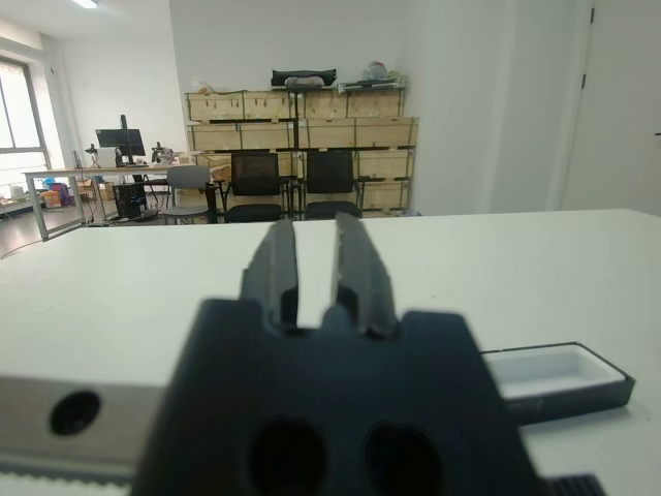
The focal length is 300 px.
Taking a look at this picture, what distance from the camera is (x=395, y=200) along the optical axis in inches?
118.64

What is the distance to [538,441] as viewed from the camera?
0.18 m

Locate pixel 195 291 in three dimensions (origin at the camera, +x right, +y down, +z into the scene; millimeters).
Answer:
(-151, 55, 395)

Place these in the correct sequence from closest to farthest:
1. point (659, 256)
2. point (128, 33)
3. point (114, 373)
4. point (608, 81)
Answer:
point (114, 373) < point (659, 256) < point (608, 81) < point (128, 33)

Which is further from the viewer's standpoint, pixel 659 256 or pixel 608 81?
pixel 608 81

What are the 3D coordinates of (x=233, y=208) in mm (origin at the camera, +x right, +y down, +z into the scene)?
(-676, -356, 2629)

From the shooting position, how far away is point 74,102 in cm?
392.9

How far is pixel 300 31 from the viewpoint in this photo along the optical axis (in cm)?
282.5

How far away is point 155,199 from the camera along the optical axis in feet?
11.92

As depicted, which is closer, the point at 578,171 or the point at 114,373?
the point at 114,373

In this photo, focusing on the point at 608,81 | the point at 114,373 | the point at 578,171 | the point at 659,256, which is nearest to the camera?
the point at 114,373

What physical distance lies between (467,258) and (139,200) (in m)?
3.85

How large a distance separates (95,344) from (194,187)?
2434mm

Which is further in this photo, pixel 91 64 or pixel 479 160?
pixel 91 64

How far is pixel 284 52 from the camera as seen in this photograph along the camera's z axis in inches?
113.14

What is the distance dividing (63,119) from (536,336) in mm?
5428

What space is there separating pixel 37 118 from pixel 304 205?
418.7cm

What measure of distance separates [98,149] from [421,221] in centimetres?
384.4

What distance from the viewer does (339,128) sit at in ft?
9.20

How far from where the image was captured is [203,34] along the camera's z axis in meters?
2.84

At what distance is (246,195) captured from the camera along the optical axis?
8.903 ft

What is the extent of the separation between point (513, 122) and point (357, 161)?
1295 millimetres

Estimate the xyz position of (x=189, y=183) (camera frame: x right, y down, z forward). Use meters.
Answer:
(-1.018, -0.548, 2.529)
